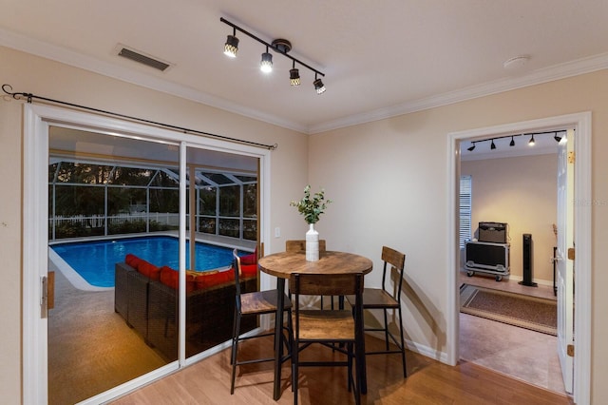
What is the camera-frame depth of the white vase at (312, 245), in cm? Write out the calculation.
Opposite edges: (312, 223), (312, 262)
Real size parallel to the image plane ≈ 33.4 cm
Size in the image = 262 - 223 = 39 px
Focal length ≈ 280 px
Depth = focal length * real size / size in the image = 280 * 33.4 / 39 = 239.8 cm
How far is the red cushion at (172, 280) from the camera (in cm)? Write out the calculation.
Opposite edges: (159, 275), (195, 283)
Real size parallel to the image plane ≈ 33.8 cm
Size in the image = sqrt((195 - 159)^2 + (283 - 275)^2) = 37 px
Depth = focal length * real size / size in the image = 280 * 33.8 / 37 = 255.8 cm
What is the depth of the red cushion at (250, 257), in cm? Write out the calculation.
Opposite edges: (239, 257), (257, 257)
Real size parallel to the image plane ≈ 20.8 cm
Size in the image = 257 - 239 = 18 px
Depth = focal length * real size / size in the image = 280 * 20.8 / 18 = 323.6 cm
